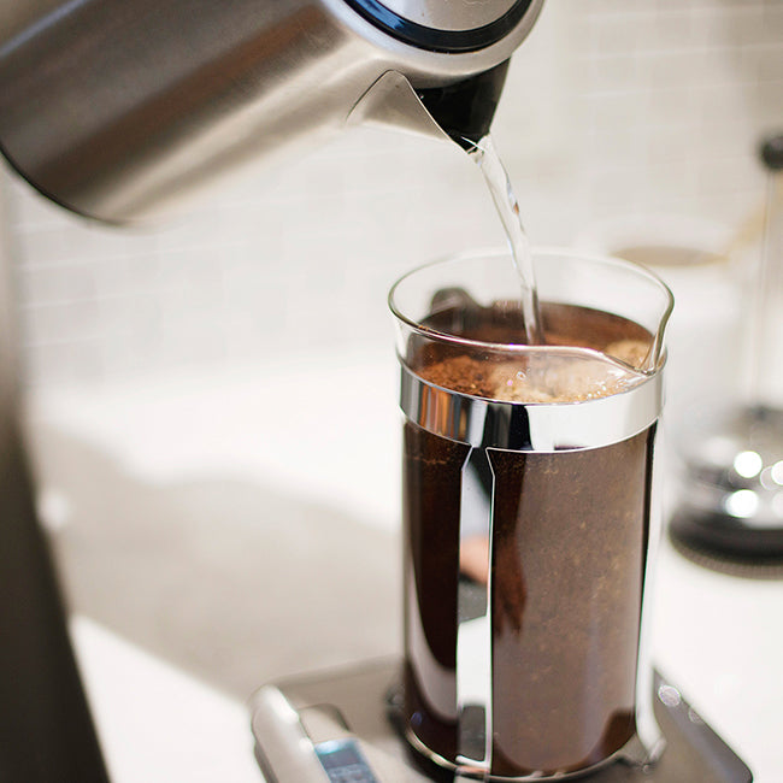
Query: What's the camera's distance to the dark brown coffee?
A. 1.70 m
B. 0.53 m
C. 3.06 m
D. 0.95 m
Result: B
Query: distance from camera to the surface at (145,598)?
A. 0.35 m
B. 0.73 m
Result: B
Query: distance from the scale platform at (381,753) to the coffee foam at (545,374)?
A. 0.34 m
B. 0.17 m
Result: B
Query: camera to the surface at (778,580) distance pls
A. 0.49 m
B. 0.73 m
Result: B
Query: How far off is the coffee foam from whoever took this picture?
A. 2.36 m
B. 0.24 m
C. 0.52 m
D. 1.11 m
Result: C
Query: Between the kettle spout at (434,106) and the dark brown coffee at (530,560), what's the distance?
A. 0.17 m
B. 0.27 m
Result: A
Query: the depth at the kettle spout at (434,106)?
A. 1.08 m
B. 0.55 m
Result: B
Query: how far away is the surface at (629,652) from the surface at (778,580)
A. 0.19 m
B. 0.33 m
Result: A
